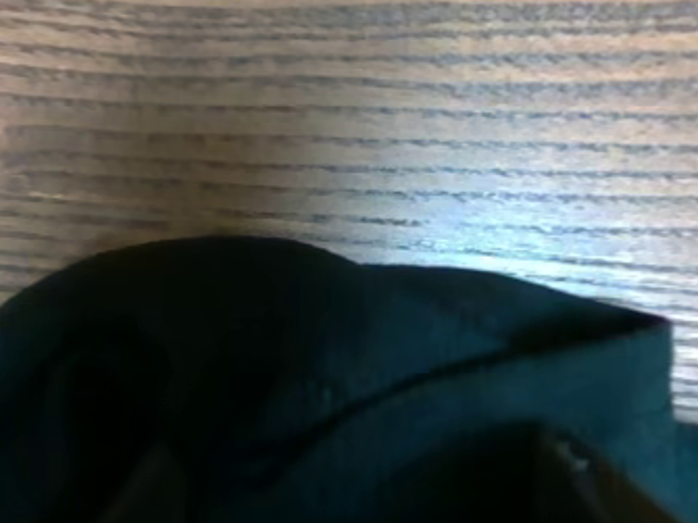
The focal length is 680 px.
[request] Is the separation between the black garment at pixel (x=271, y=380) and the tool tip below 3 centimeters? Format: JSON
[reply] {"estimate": true}
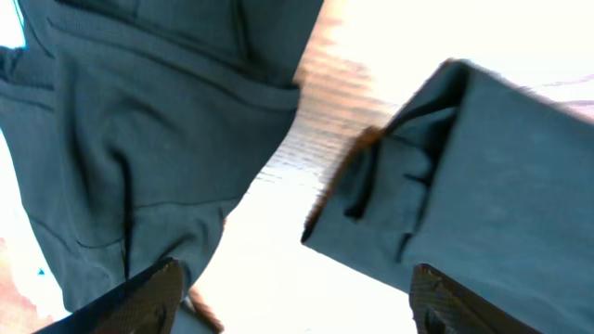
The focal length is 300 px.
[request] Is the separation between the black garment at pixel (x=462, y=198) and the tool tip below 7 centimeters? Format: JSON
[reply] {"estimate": false}
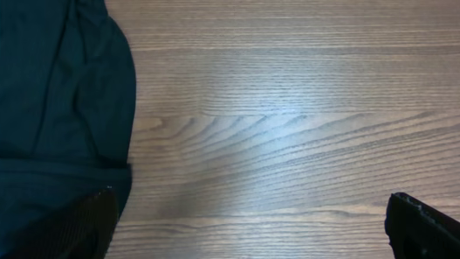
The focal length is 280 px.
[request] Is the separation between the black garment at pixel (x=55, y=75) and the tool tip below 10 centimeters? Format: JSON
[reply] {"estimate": false}
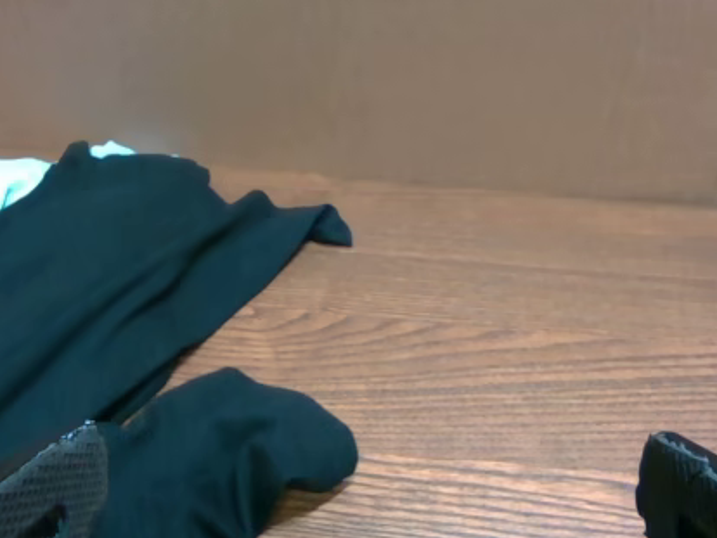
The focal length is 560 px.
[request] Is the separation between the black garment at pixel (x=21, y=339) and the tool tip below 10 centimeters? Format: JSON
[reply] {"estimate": false}
